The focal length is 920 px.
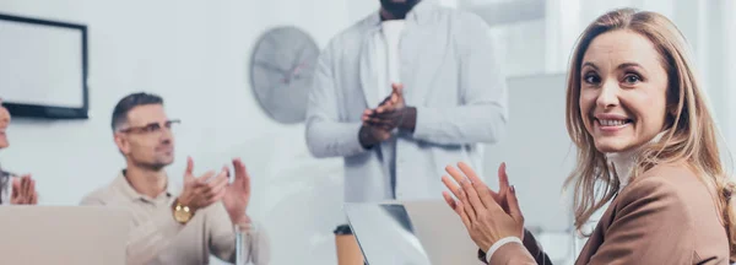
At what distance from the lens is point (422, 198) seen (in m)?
3.49

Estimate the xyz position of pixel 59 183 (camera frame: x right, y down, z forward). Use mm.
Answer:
(-1106, 182, 3311)

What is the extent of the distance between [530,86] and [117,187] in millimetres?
1786

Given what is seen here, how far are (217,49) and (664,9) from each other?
5.87ft

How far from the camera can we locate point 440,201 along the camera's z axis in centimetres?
194

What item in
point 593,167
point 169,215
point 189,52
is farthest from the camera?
point 189,52

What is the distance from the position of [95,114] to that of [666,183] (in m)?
2.54

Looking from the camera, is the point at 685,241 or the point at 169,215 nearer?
the point at 685,241

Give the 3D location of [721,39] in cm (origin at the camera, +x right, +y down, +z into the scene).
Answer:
(136, -36, 355)

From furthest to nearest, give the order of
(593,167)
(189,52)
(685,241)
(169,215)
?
1. (189,52)
2. (169,215)
3. (593,167)
4. (685,241)

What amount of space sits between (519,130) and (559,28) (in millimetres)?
482

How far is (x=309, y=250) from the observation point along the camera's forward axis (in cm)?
388

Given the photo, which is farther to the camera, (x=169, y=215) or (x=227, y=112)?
(x=227, y=112)

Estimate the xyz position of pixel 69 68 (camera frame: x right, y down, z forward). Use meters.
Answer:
(-1.07, -0.23, 3.32)

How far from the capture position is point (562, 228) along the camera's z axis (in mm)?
4055

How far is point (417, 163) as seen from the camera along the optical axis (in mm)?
3484

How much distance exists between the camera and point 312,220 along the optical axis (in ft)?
13.0

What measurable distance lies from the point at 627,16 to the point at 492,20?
272 cm

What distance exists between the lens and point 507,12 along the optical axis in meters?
4.11

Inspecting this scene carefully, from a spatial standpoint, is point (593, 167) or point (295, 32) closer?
point (593, 167)

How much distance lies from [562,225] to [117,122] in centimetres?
195

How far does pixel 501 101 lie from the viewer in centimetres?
345

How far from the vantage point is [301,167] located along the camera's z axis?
13.1 feet
